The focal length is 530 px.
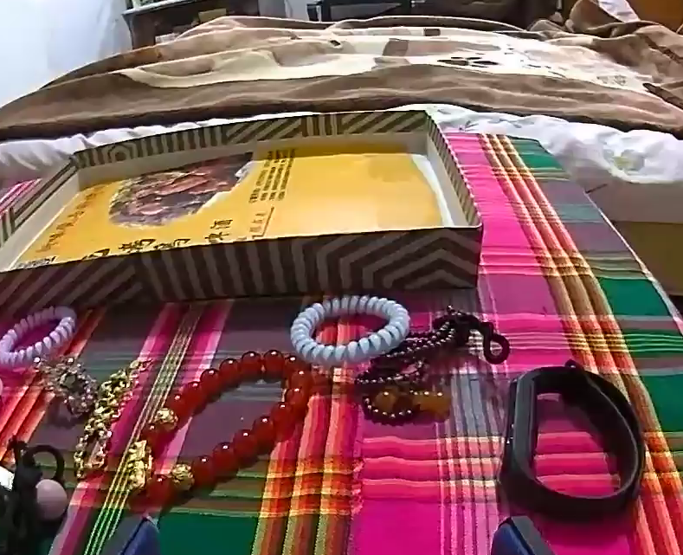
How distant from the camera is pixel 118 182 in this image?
45.5 cm

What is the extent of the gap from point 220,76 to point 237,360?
37.52 inches

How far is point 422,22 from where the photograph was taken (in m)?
1.86

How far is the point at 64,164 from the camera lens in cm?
43.9

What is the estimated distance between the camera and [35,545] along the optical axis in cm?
15.2

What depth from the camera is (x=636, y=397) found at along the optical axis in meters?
0.20

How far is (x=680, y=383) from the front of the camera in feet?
0.67

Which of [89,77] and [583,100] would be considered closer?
[583,100]

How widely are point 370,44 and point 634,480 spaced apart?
130.2 cm

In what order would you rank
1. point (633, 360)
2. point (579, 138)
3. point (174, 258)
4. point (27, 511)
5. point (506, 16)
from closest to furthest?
1. point (27, 511)
2. point (633, 360)
3. point (174, 258)
4. point (579, 138)
5. point (506, 16)

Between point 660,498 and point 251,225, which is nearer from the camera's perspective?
point 660,498

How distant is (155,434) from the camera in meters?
0.19

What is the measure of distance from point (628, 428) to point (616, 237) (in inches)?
7.33

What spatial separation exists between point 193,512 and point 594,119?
83.4cm

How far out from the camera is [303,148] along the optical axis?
1.502 ft

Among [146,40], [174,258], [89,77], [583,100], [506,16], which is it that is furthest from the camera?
[146,40]

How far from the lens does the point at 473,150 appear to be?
17.92 inches

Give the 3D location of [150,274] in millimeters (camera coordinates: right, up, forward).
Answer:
(-99, 4, 266)

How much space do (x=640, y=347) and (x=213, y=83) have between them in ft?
3.23

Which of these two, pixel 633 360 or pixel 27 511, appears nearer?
pixel 27 511

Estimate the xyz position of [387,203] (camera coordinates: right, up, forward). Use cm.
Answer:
(3.1, 5.1, 35.8)

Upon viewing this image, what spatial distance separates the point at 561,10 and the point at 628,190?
7.207ft

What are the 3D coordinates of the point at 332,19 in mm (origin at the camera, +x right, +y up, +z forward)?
(-33, 1375, 2584)
